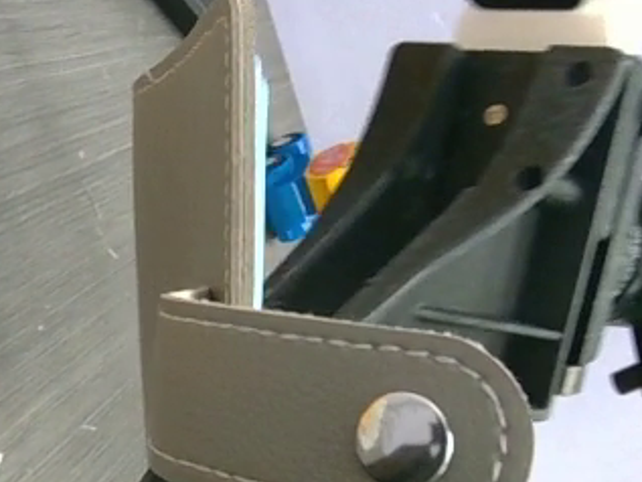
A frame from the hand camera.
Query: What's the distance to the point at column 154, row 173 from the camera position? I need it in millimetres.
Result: 132 millimeters.
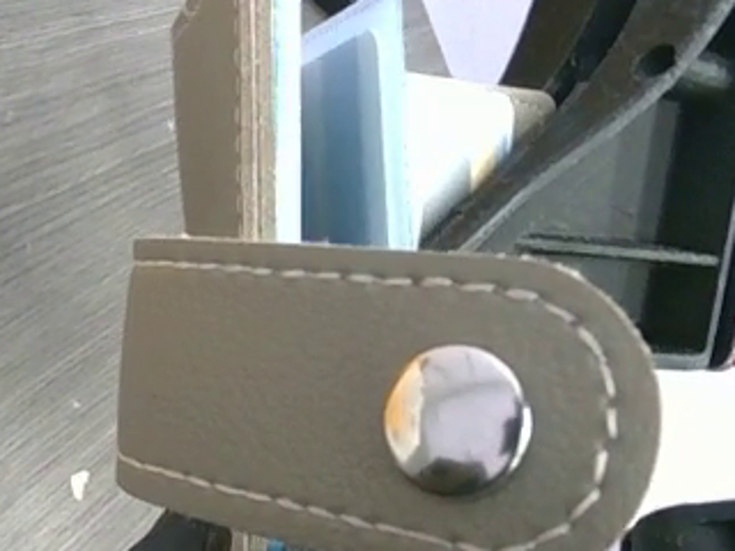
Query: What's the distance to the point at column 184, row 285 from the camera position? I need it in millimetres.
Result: 85 millimeters.
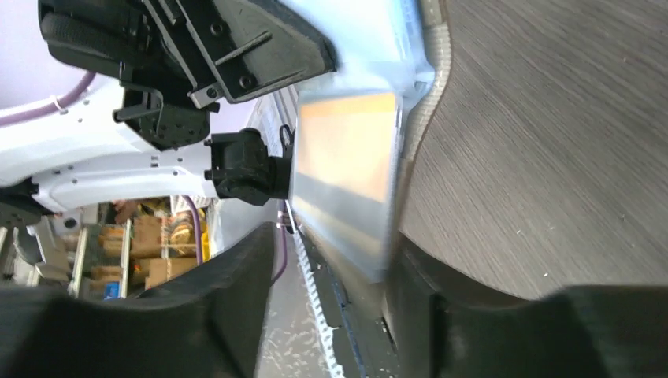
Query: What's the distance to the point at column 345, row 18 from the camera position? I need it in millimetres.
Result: 118 millimeters.
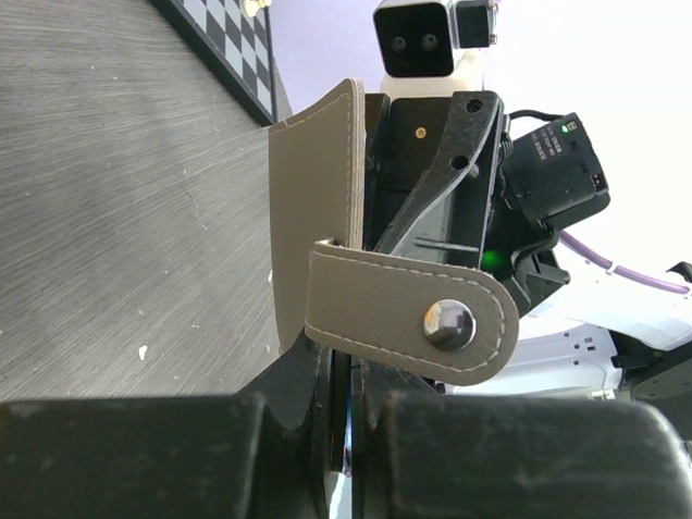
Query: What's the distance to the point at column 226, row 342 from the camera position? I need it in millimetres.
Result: 413 millimeters.
